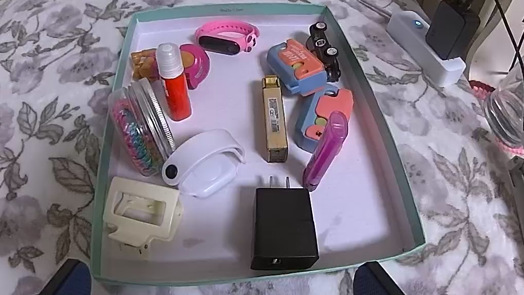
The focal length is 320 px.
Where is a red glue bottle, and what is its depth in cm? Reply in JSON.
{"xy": [169, 58], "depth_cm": 22.1}
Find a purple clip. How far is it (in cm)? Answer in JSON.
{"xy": [335, 132], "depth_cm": 17.5}
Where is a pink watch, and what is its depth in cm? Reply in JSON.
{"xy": [243, 34], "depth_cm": 34.4}
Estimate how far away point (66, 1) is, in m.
0.422
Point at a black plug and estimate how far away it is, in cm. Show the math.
Position in the image: (284, 218)
Edges: (254, 224), (314, 225)
Size in pixels = √((314 - 254)² + (225 - 224)²) = 60 px
Physical size ≈ 4.0 cm
Depth = focal length × physical size / size in pixels = 320 × 4.0 / 60 = 21.3 cm
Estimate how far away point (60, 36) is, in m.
0.367
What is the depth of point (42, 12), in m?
0.412
